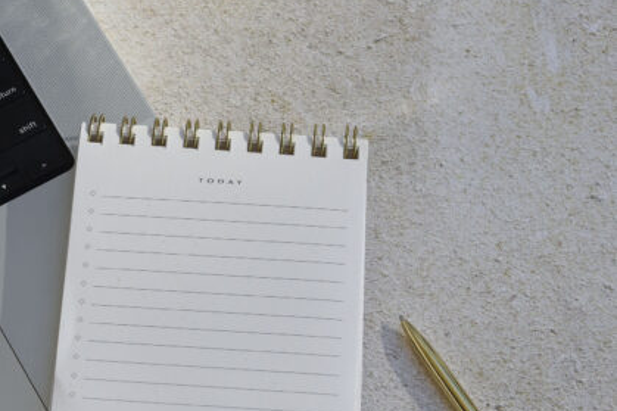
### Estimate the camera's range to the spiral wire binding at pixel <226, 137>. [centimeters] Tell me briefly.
It's about 98.1 centimeters away.

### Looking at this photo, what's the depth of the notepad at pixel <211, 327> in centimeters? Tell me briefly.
It's roughly 94.5 centimeters from the lens.

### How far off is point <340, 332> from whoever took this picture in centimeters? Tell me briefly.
Roughly 94.2 centimeters from the viewpoint.

